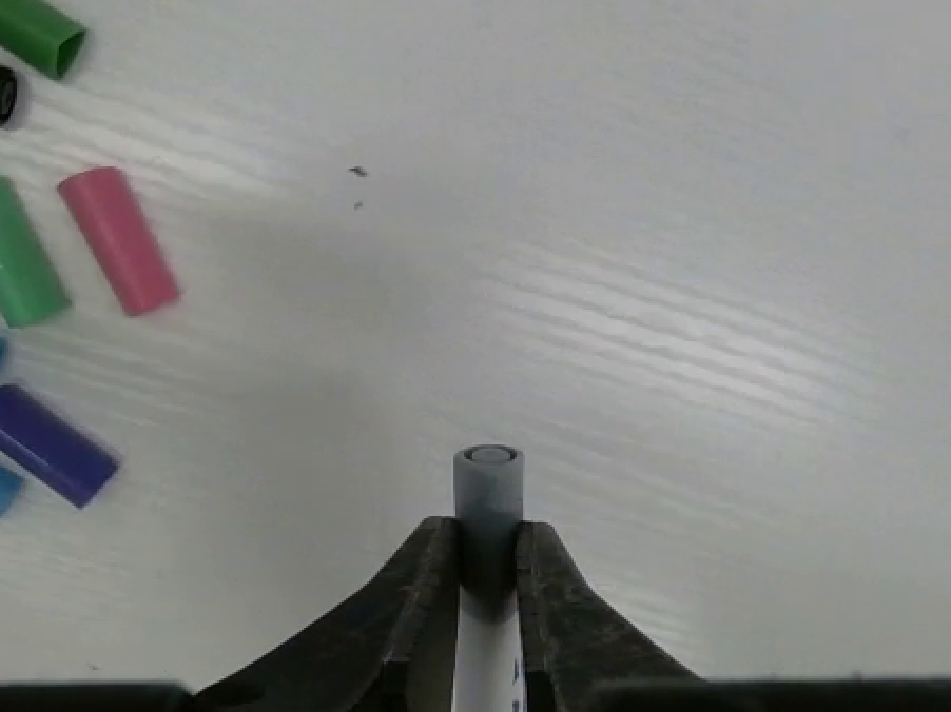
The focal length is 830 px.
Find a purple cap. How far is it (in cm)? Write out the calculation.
Pixel: (62, 456)
Endpoints: (23, 468), (59, 419)
Apparent size = sqrt((59 - 23)^2 + (468 - 419)^2) = 61 px
Actual size: about 1.3 cm
Depth = focal length * actual size / apparent size = 830 * 1.3 / 61 = 17.7 cm
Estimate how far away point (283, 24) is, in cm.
17.6
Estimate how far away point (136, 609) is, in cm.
19.8
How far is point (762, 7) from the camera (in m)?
0.20
